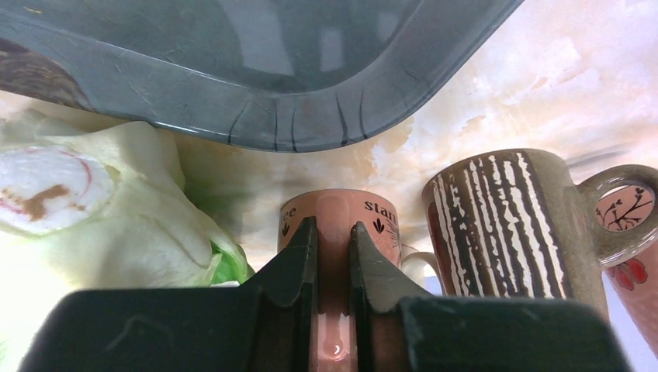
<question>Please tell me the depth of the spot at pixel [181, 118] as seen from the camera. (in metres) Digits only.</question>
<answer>0.099</answer>
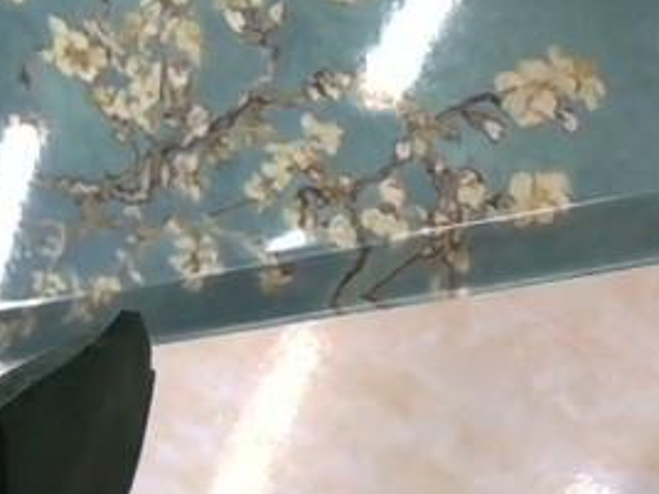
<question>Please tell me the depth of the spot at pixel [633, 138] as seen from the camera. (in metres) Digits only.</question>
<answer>0.247</answer>
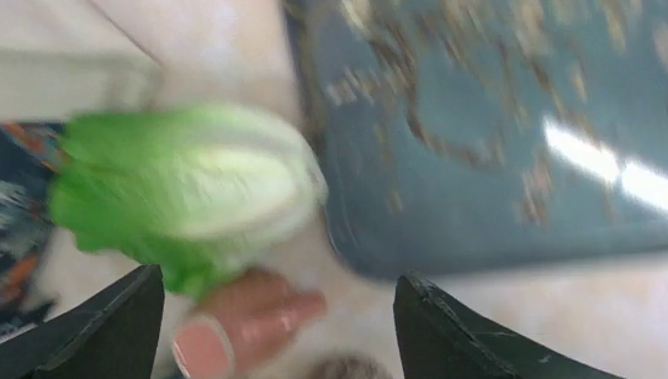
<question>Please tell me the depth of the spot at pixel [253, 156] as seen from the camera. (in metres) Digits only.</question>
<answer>0.307</answer>
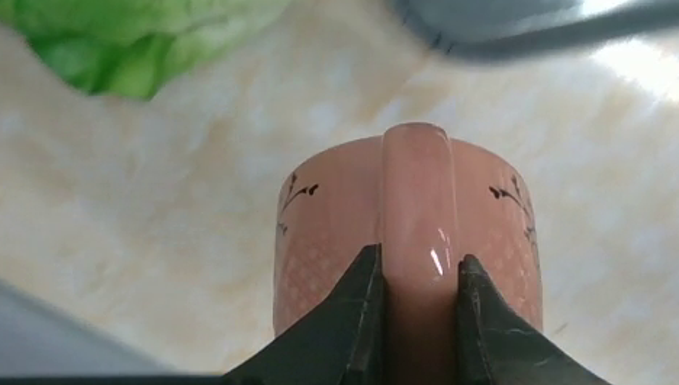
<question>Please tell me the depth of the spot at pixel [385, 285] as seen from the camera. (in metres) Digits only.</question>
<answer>0.124</answer>
